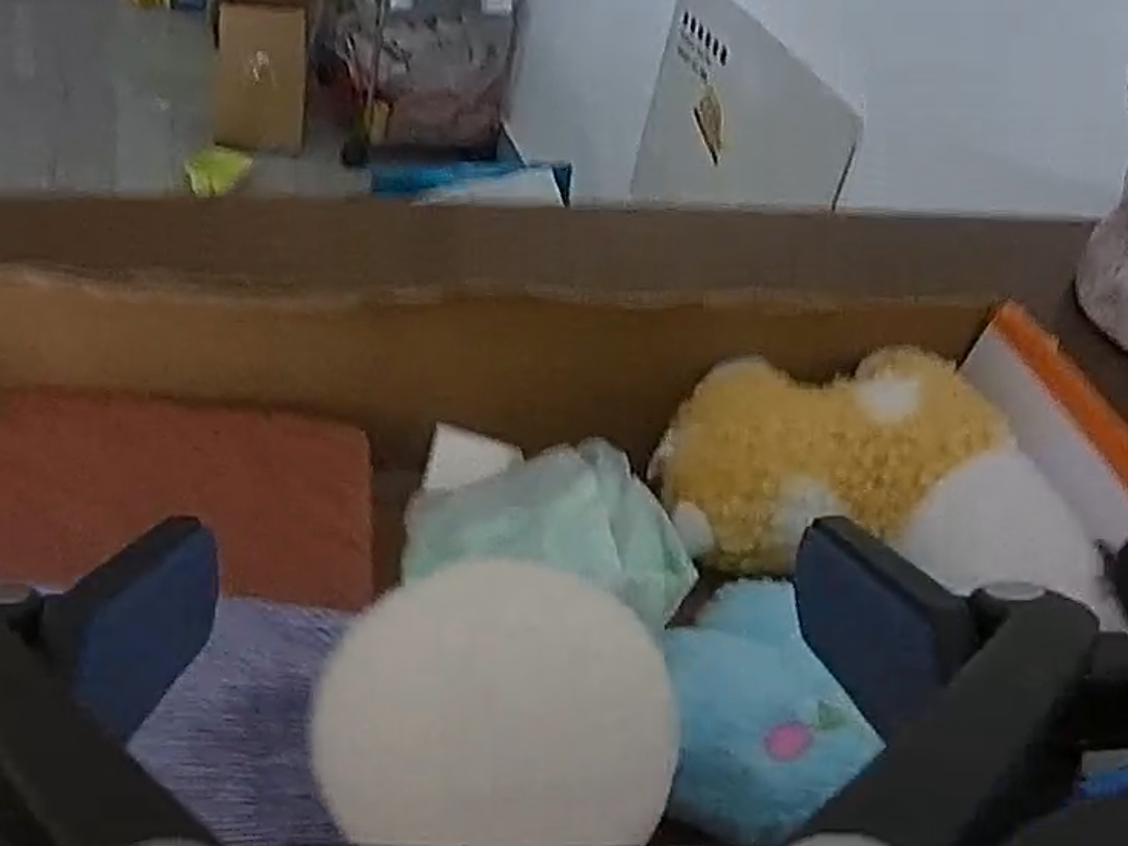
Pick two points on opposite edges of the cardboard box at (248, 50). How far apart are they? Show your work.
Physical size ≈ 16.3 cm
Edge pixels: (215, 47), (308, 57)
Apparent size = √((308 − 215)² + (57 − 47)²) = 94 px
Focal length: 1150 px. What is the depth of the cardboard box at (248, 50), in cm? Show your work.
Distance from the camera = focal length × physical size / apparent size = 1150 × 16.3 / 94 = 199.4 cm
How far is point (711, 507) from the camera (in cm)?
28.5
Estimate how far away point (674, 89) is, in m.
1.412
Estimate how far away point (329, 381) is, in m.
0.293
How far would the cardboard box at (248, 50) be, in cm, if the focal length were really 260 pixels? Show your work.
Distance from the camera = focal length × physical size / apparent size = 260 × 16.3 / 94 = 45.1 cm
